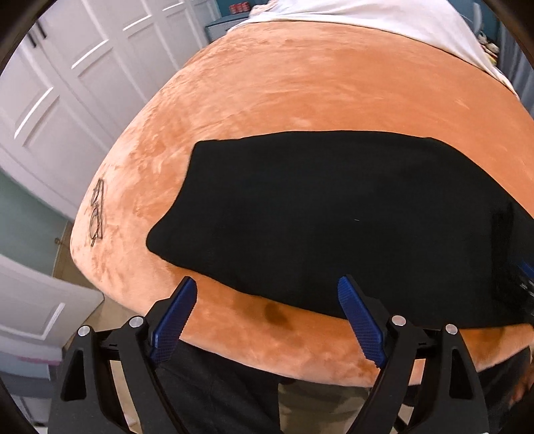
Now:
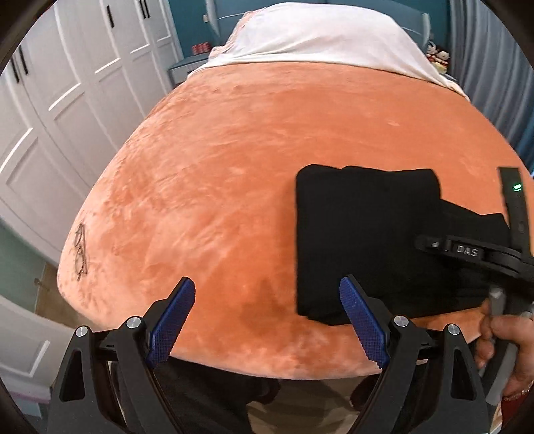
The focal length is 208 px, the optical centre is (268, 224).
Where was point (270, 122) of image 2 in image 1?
[333, 76]
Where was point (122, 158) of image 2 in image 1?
[154, 105]
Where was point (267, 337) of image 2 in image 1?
[333, 339]
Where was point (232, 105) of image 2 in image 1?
[285, 56]
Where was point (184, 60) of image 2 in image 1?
[222, 18]
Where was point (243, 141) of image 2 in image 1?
[304, 91]
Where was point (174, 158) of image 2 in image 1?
[217, 104]
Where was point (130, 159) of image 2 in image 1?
[164, 106]
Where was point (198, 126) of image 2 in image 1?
[247, 73]
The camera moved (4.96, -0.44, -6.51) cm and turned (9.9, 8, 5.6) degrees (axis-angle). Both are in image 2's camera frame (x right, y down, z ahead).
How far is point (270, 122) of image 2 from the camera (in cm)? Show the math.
In image 1: (333, 76)
Lens distortion: too large to triangulate
Estimated depth ≈ 45.0 cm
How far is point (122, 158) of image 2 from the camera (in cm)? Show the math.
In image 1: (154, 105)
Lens distortion: too large to triangulate
Estimated depth ≈ 44.5 cm
